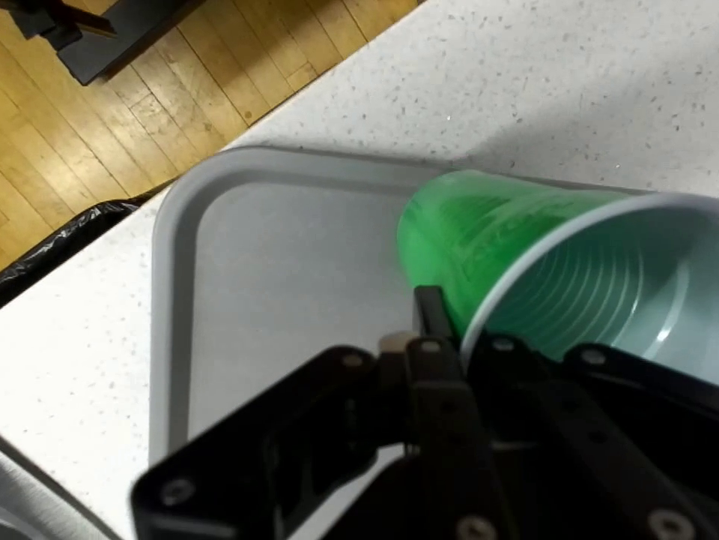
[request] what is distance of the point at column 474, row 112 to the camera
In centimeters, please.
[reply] Approximately 29.4 cm.
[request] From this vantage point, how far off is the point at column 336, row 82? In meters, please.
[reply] 0.281 m, roughly.
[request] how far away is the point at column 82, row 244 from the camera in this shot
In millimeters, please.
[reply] Estimated at 657 mm.
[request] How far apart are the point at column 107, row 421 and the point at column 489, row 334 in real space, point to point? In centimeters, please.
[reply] ~27.9 cm
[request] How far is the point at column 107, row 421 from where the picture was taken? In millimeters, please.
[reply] Depth: 331 mm.
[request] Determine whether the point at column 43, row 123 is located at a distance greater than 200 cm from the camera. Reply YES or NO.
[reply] NO
